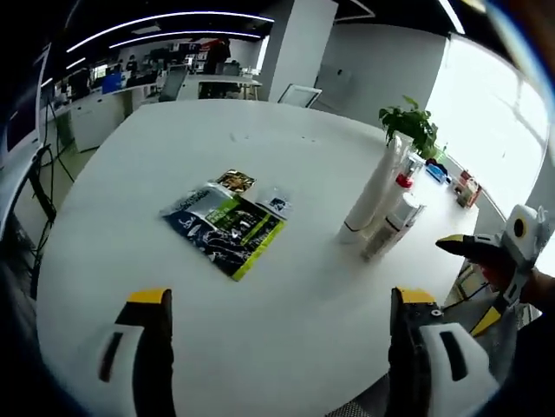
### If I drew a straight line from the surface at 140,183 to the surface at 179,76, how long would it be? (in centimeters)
181.9 centimeters

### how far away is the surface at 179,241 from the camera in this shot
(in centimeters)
Its depth is about 21.6 centimeters.

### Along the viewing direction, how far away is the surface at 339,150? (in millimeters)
Roughly 587 millimeters from the viewpoint.

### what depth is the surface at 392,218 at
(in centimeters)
About 20.7 centimeters from the camera.

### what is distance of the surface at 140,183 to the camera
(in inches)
About 10.7 inches.

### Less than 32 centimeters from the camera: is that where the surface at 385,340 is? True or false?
True

